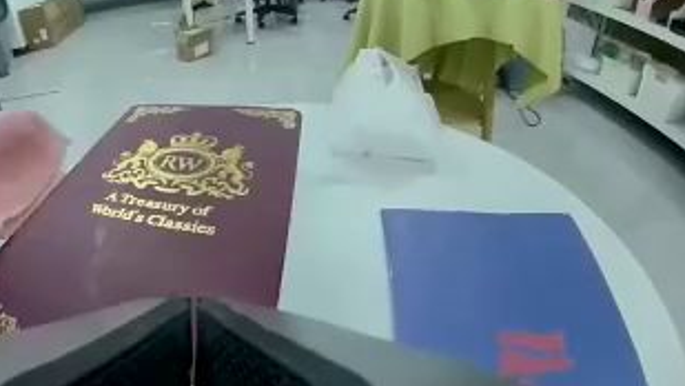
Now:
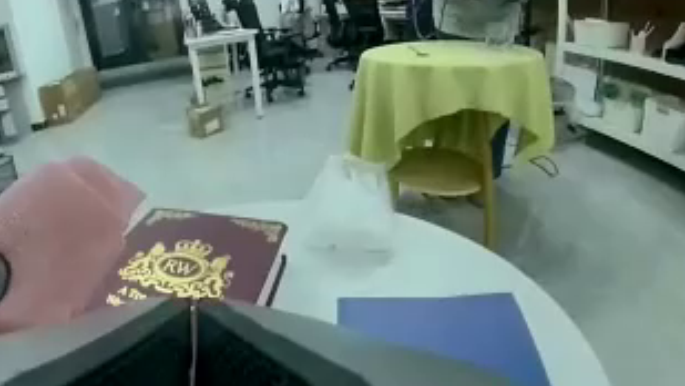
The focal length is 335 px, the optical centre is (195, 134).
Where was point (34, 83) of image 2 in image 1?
[14, 6]
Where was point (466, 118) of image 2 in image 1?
[472, 49]
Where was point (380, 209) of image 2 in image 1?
[419, 112]
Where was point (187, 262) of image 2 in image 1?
[190, 157]
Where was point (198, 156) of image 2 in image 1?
[186, 79]
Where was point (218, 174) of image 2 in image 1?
[207, 97]
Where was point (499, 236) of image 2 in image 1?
hidden
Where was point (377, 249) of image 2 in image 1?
[414, 157]
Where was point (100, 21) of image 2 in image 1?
out of view
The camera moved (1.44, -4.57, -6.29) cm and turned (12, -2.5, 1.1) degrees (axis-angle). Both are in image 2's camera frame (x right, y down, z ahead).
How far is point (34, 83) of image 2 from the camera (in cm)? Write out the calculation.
Match in image 1: (14, 6)
Lens distortion: too large to triangulate
Depth ~ 378.1 cm
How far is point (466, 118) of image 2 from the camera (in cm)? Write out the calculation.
Match in image 1: (472, 49)
Lens distortion: too large to triangulate
Depth ~ 117.2 cm
